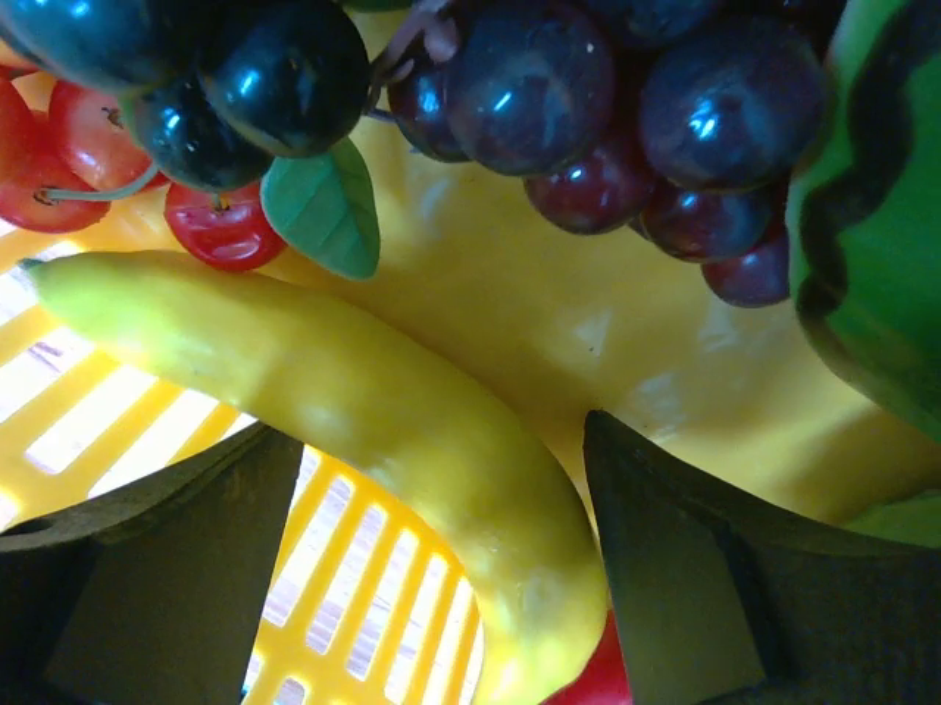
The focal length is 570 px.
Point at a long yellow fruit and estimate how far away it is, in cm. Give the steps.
Location: (368, 388)
Edges: (159, 251), (595, 650)
Span in the image = √((595 - 159)² + (650 - 251)²) = 591 px
True span ≈ 12.8 cm
Distance from the camera = focal length × true span / span in the image = 570 × 12.8 / 591 = 12.3 cm
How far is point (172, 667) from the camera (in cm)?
8.5
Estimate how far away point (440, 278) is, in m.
0.129
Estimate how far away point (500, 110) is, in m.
0.066
